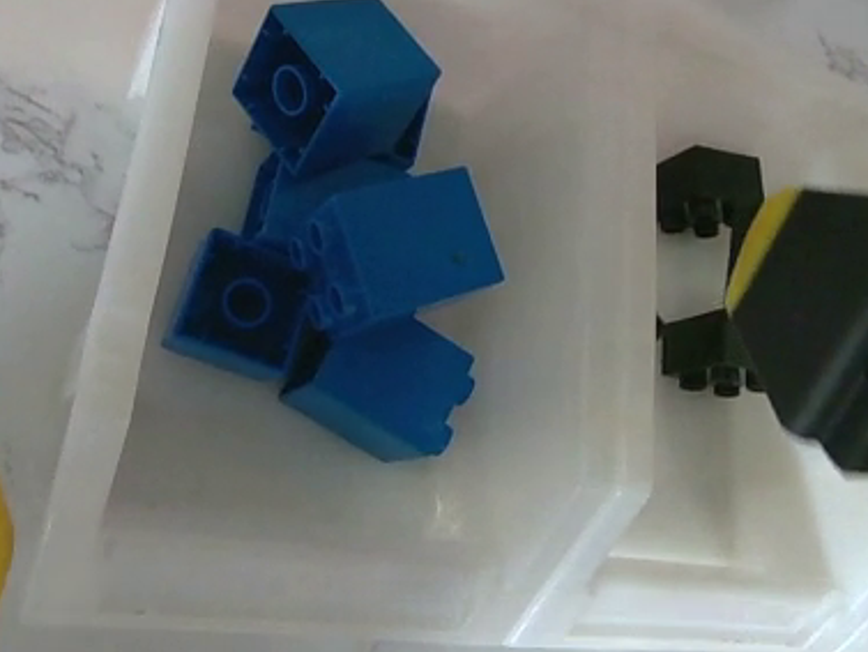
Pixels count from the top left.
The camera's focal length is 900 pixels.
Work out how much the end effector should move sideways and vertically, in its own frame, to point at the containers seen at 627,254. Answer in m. Right by 0.043 m; down by 0.049 m
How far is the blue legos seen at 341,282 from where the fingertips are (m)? 0.126 m
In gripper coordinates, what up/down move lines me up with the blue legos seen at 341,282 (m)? Down by 0.046 m
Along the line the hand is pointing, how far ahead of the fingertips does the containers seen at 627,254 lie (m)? 0.133 m
